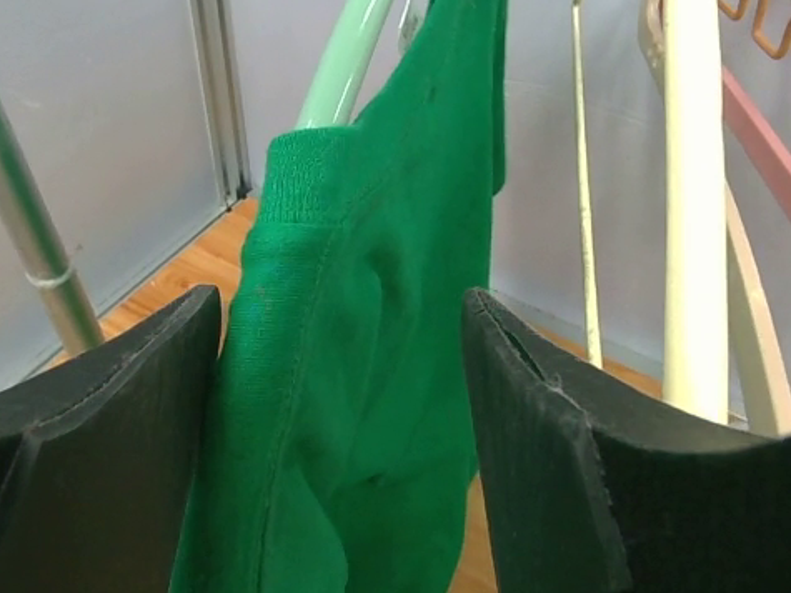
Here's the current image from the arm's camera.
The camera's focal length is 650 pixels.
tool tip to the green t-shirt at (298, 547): 51 mm
